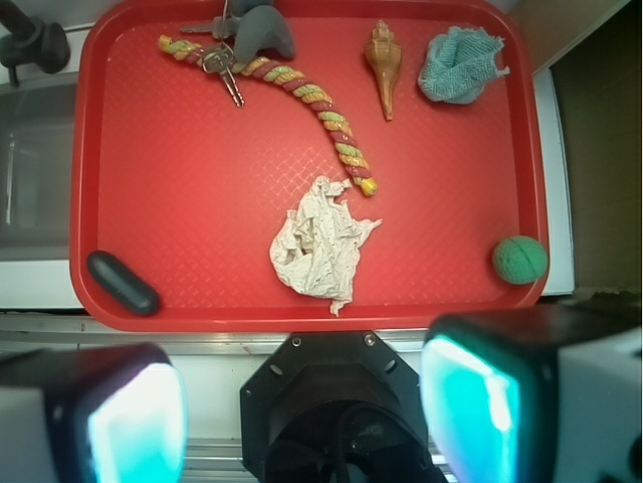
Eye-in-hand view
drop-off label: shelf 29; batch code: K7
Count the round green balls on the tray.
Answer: Just one.
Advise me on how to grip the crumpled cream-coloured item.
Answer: Pinch a raised fold gently.
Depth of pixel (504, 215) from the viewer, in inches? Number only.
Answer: 11.4
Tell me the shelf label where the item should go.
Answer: The item should go to shelf 29.
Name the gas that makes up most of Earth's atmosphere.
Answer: Nitrogen makes up most of Earth's atmosphere.
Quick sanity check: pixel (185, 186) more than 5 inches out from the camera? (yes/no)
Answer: Yes.
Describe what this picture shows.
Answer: A red tray beside a sink holds several small items, including keys, a twisted multicoloured rope, crumpled materials and a round green object, with parts of a gripper at the bottom.
